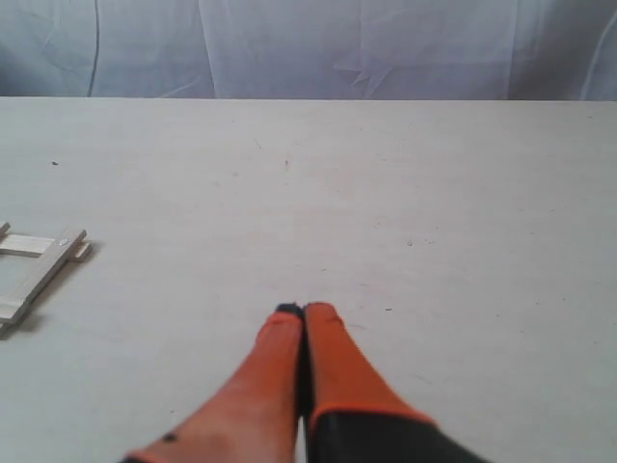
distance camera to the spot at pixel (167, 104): 26 in
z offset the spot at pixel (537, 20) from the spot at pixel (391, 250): 11 in
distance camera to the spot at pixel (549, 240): 16 in
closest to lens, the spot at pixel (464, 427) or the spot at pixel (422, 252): the spot at pixel (464, 427)
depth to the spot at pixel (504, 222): 17 in
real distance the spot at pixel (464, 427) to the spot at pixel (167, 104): 22 in
